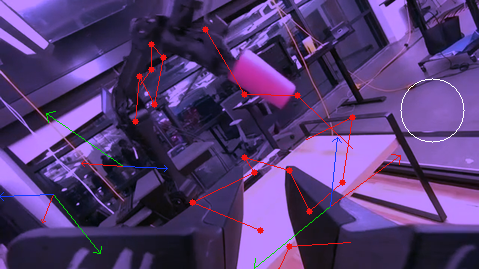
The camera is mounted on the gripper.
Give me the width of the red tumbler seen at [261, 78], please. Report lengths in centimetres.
7.3 cm

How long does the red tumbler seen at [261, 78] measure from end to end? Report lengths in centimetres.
14.0 cm

